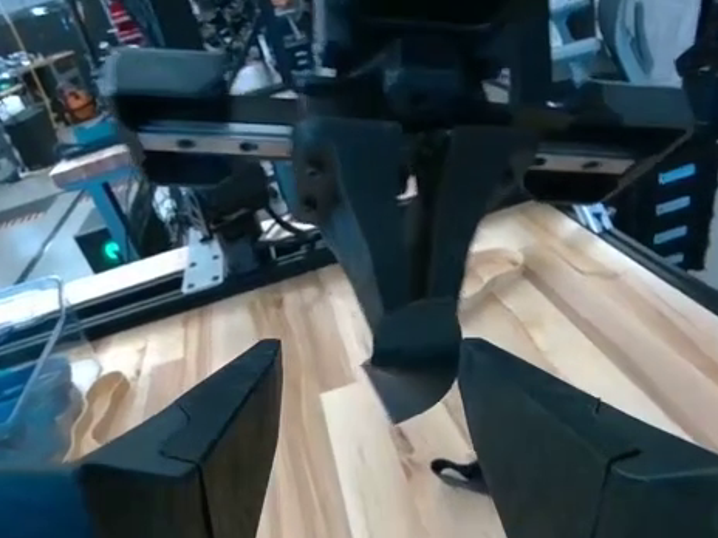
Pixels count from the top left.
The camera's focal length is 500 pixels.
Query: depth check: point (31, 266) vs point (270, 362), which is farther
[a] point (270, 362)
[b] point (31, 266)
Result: [b]
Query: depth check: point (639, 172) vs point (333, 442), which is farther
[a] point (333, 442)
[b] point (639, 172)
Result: [a]
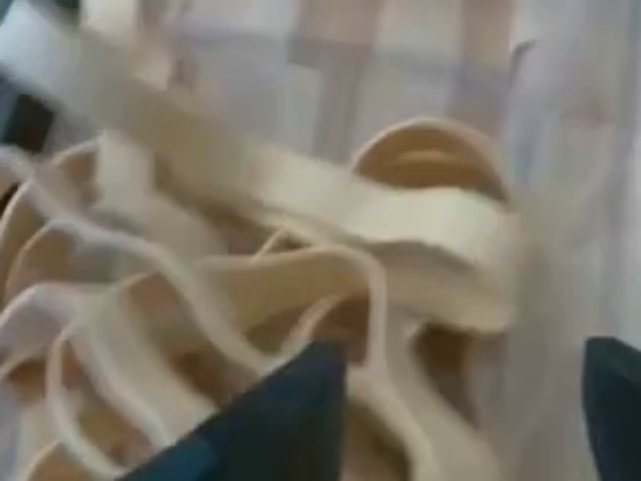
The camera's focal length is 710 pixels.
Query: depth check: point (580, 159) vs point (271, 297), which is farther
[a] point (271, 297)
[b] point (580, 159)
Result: [b]
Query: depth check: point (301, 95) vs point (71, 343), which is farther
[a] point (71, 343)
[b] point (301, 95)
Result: [b]
